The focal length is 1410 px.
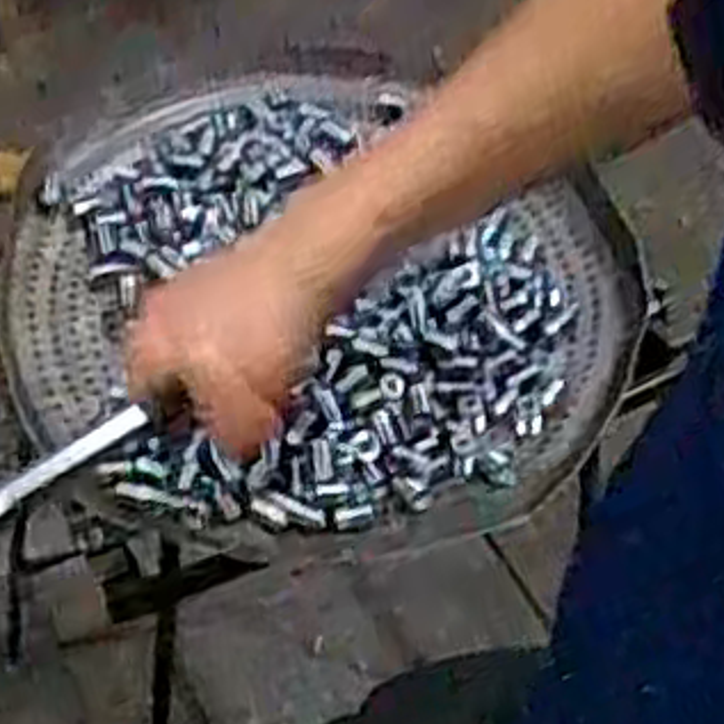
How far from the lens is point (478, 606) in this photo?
2.559ft

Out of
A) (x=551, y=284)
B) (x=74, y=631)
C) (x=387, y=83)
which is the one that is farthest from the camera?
(x=387, y=83)

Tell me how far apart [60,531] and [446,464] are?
0.220 metres

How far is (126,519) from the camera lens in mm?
768

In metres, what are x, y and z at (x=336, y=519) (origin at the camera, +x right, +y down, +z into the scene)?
(-0.014, 0.086, 0.770)

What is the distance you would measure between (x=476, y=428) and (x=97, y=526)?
0.735 ft

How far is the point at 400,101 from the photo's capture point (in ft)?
3.274

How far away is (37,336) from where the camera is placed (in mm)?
852

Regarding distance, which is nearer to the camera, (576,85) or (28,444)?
(576,85)

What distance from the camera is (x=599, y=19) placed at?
1.751 feet

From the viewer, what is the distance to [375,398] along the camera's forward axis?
802mm

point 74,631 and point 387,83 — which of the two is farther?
point 387,83

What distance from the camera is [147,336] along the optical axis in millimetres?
603

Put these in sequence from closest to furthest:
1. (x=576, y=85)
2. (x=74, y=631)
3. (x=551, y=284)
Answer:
(x=576, y=85)
(x=74, y=631)
(x=551, y=284)

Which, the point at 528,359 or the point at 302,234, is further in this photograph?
the point at 528,359

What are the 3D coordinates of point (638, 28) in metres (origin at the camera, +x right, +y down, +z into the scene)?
(0.099, -0.120, 0.537)

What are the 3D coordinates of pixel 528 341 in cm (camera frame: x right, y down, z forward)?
(9.8, -1.1, 85.2)

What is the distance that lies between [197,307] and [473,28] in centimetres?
54.9

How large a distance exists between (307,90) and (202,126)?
0.082m

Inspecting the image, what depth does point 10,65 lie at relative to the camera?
194.2cm

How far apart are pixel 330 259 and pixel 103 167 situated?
40.9 centimetres

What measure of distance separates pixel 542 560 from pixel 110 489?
0.242 m

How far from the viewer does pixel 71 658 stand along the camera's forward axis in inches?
30.86
